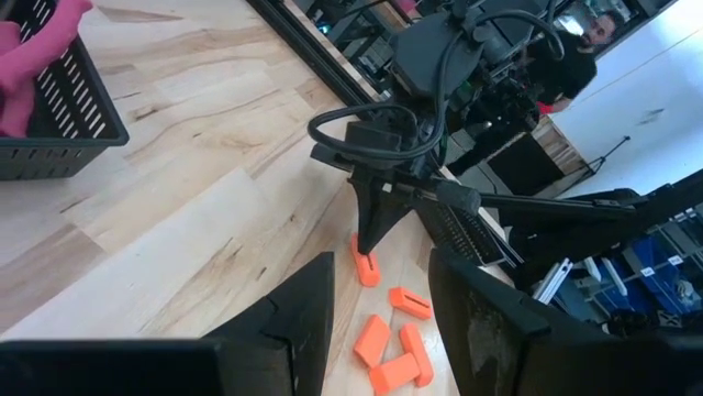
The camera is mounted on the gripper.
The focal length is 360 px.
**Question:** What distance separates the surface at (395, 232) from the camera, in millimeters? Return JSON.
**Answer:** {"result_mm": 484}

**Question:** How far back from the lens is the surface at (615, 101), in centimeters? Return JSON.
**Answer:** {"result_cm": 370.1}

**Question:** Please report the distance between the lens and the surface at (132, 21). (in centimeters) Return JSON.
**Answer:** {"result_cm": 35.7}

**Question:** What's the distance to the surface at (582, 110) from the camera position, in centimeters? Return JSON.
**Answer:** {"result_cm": 385.6}

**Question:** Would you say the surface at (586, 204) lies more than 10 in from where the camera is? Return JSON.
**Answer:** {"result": true}

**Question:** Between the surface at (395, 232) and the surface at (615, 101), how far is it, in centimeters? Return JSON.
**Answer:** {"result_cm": 433.6}

